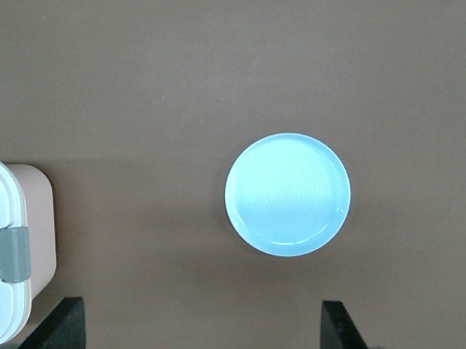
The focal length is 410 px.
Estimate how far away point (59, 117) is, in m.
0.608
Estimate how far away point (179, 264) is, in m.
0.625
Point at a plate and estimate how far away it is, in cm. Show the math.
Pixel: (287, 184)
Edges: (225, 194), (349, 194)
Apparent span = 349 − 225 = 124 px
True span ≈ 18.3 cm
Depth = focal length × true span / apparent span = 410 × 18.3 / 124 = 60.5 cm
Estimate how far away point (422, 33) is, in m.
0.587
